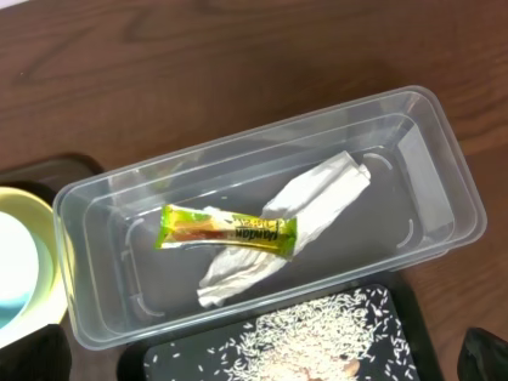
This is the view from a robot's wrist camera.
Relative to the jaws, the side-to-side position of the white napkin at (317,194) is 0.054m right.
Along the gripper's pointing direction, the black tray at (131,375) lies ahead of the fingertips by 0.203m.
To line the gripper up with the black tray at (131,375), it should move 0.122m left and 0.220m down.
In the pointing direction, the distance still to close between the jaws and the white napkin is 0.282m.
